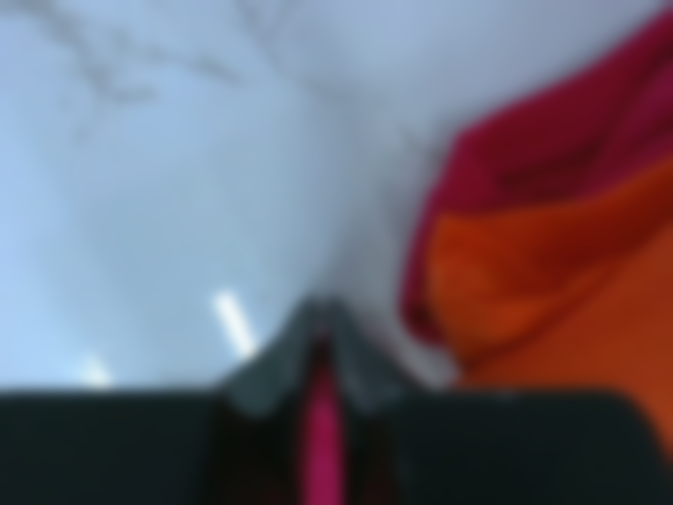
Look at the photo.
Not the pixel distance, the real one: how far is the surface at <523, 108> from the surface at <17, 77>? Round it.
about 16 centimetres
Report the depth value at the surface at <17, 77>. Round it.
about 14 centimetres
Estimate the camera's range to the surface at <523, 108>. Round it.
about 13 centimetres
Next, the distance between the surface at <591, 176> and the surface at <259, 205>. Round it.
about 10 centimetres
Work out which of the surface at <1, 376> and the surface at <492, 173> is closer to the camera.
the surface at <492, 173>
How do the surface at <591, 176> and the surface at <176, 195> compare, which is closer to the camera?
the surface at <591, 176>
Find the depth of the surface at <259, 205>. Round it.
about 15 centimetres
